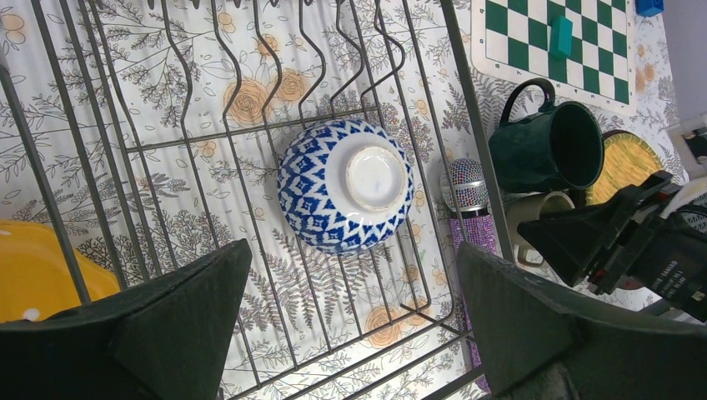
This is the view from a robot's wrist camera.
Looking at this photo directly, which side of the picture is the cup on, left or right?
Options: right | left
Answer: right
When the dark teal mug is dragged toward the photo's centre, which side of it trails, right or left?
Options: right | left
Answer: right
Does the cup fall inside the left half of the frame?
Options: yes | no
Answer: no
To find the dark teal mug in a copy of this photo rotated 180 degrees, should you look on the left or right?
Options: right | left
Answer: left
